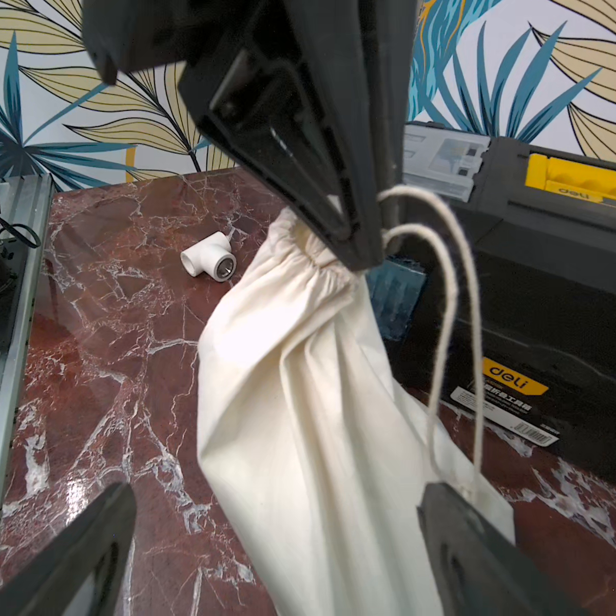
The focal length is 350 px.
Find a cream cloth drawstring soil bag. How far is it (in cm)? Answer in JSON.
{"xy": [310, 428], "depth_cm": 12.6}
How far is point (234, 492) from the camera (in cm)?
12.9
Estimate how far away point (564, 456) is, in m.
0.304
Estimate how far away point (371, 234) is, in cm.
11.1
